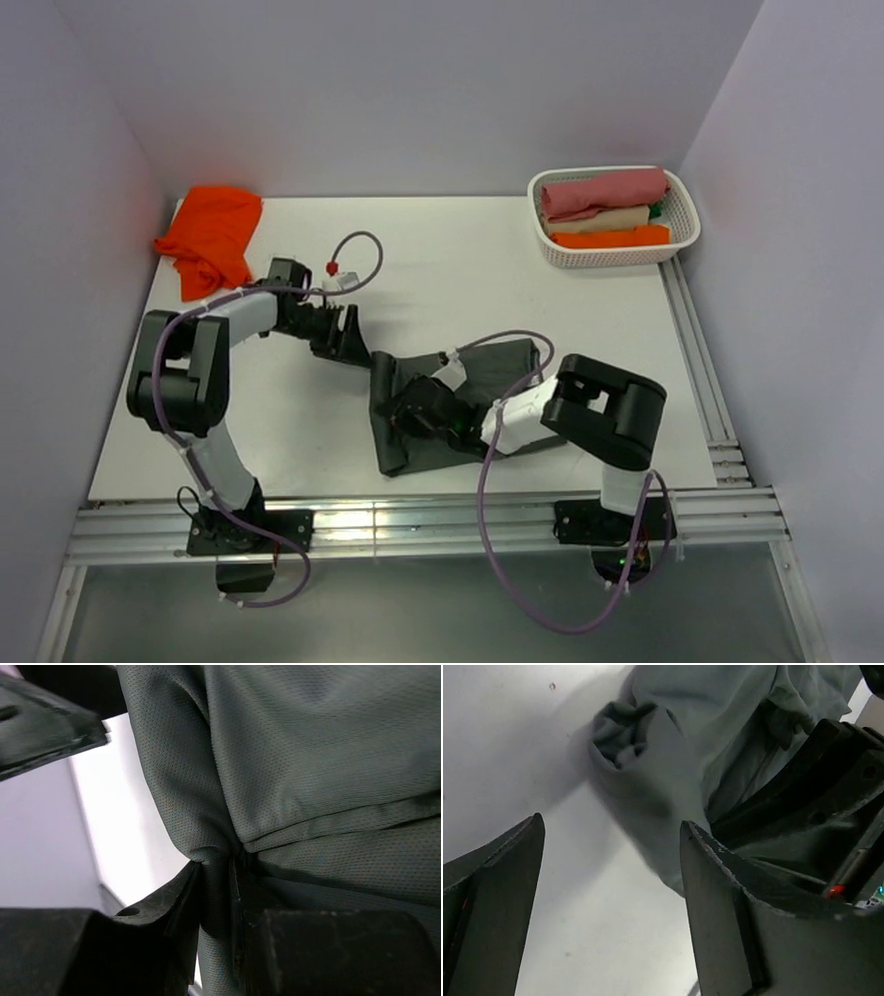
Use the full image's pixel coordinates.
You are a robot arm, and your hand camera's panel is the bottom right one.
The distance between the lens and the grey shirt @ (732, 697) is 21.9 cm.
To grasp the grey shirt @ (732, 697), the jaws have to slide right.
